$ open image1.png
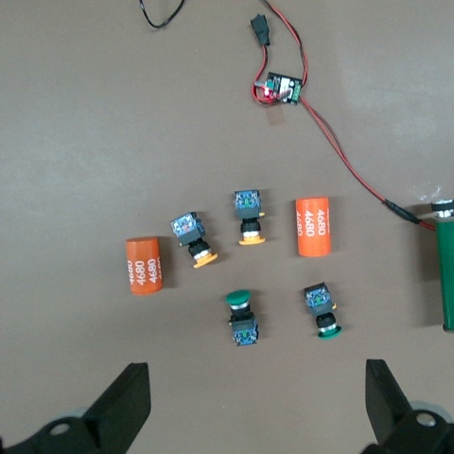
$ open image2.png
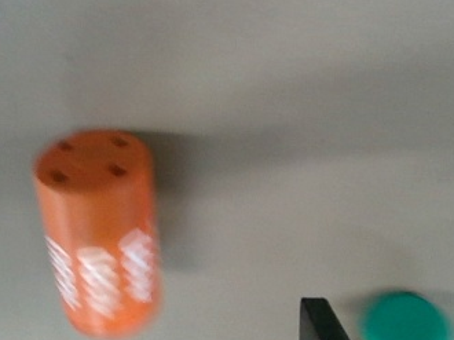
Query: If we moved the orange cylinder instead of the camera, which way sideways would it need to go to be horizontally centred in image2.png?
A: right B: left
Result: A: right
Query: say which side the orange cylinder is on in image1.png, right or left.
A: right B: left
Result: A: right
